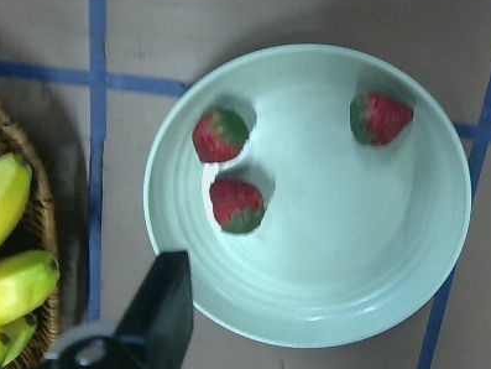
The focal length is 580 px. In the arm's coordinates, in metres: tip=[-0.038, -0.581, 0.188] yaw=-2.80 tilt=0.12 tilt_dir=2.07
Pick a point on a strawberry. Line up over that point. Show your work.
Strawberry: at (379, 118)
Spot straight below the gripper: (341, 82)
Offset right in the image: about 0.021 m
Offset up in the image: about -0.018 m
Image right, in the arm's axes = (cos(yaw), sin(yaw)) = (cos(-2.80), sin(-2.80)) = (-0.942, -0.335)
Image up, in the arm's axes = (-sin(yaw), cos(yaw)) = (0.335, -0.942)
Move = offset right * image right + offset up * image up = 0.021 * (-0.942, -0.335) + (-0.018) * (0.335, -0.942) = (-0.026, 0.010) m
Target = tip + move = (-0.038, -0.581) + (-0.026, 0.010) = (-0.064, -0.571) m
Distance to move = sqrt((-0.026)^2 + 0.010^2) = 0.028 m
Already lined up (within 0.02 m)? 0.028 >= 0.02, so no
